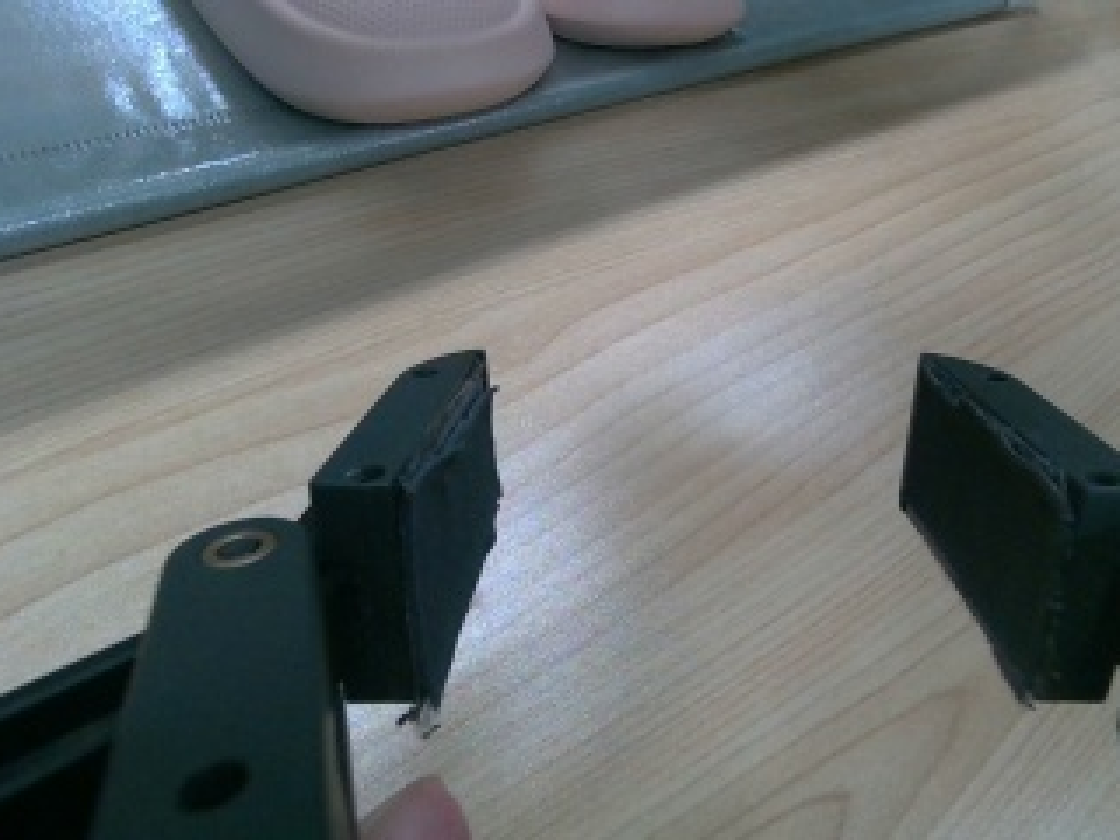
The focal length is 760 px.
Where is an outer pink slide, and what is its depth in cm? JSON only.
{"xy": [358, 61], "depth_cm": 18.9}
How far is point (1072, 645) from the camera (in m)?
0.083
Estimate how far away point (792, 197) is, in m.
0.252
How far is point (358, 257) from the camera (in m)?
0.196
